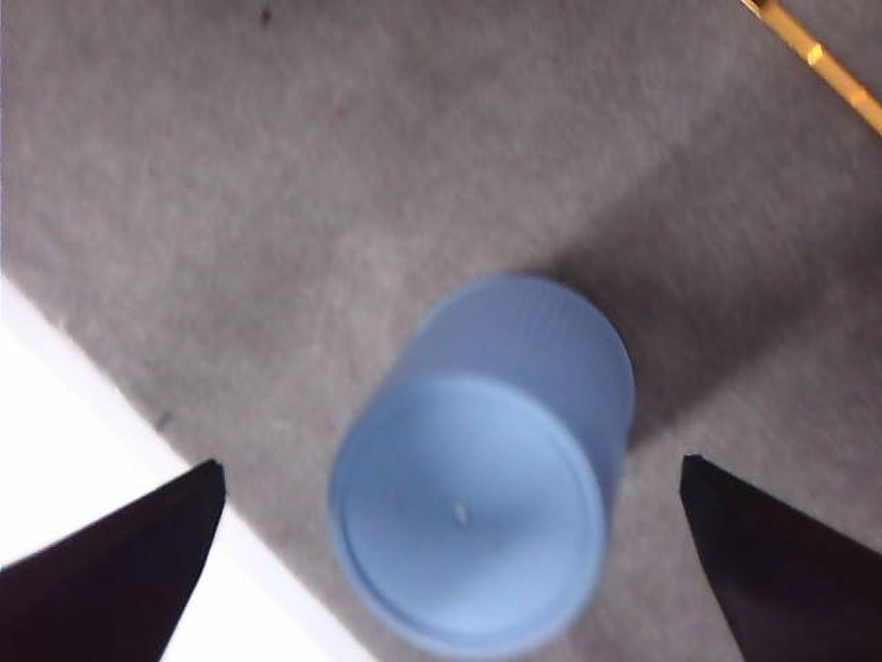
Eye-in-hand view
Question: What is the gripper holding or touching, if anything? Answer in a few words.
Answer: Nothing, its jaws are open

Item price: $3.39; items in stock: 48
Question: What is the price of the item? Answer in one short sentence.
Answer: The item's price is $3.39.

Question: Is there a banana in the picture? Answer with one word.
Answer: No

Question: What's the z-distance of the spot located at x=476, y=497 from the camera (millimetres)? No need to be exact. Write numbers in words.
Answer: one hundred seventeen millimetres

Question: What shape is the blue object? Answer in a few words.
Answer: A cylinder

